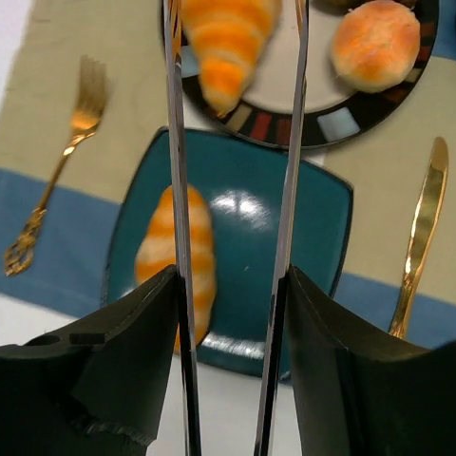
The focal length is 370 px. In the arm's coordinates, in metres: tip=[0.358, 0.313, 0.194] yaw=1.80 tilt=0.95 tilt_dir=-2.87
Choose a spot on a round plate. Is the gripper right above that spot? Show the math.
Round plate: pixel (339, 113)
Going straight down, the gripper lands at: (254, 265)
Gap right in the image ≈ 0.070 m
Gap up in the image ≈ 0.123 m
Image right, in the arm's axes = (cos(yaw), sin(yaw)) = (cos(1.80), sin(1.80)) = (-0.227, 0.974)
Image up, in the arm's axes = (-sin(yaw), cos(yaw)) = (-0.974, -0.227)
Move = gap right × image right + gap up × image up = 0.070 × (-0.227, 0.974) + 0.123 × (-0.974, -0.227) = (-0.136, 0.040) m
New position = tip + move = (0.358, 0.313) + (-0.136, 0.040) = (0.222, 0.353) m
Length of the move = √((-0.136)² + 0.040²) = 0.142 m
Lined up (within 0.02 m)? 0.142 ≥ 0.02, so no
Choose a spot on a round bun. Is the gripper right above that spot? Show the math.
Round bun: pixel (377, 35)
Going straight down, the gripper lands at: (254, 265)
Gap right in the image ≈ 0.091 m
Gap up in the image ≈ 0.168 m
Image right, in the arm's axes = (cos(yaw), sin(yaw)) = (cos(1.80), sin(1.80)) = (-0.227, 0.974)
Image up, in the arm's axes = (-sin(yaw), cos(yaw)) = (-0.974, -0.227)
Move = gap right × image right + gap up × image up = 0.091 × (-0.227, 0.974) + 0.168 × (-0.974, -0.227) = (-0.184, 0.050) m
New position = tip + move = (0.358, 0.313) + (-0.184, 0.050) = (0.174, 0.363) m
Length of the move = √((-0.184)² + 0.050²) = 0.191 m
Lined up (within 0.02 m)? 0.191 ≥ 0.02, so no
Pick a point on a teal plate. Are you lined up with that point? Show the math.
Teal plate: pixel (238, 175)
Going straight down, the gripper lands at: (254, 265)
Gap right in the image ≈ -0.013 m
Gap up in the image ≈ 0.073 m
Image right, in the arm's axes = (cos(yaw), sin(yaw)) = (cos(1.80), sin(1.80)) = (-0.227, 0.974)
Image up, in the arm's axes = (-sin(yaw), cos(yaw)) = (-0.974, -0.227)
Move = gap right × image right + gap up × image up = -0.013 × (-0.227, 0.974) + 0.073 × (-0.974, -0.227) = (-0.068, -0.029) m
New position = tip + move = (0.358, 0.313) + (-0.068, -0.029) = (0.290, 0.284) m
Length of the move = √((-0.068)² + (-0.029)²) = 0.074 m
Lined up (within 0.02 m)? 0.074 ≥ 0.02, so no
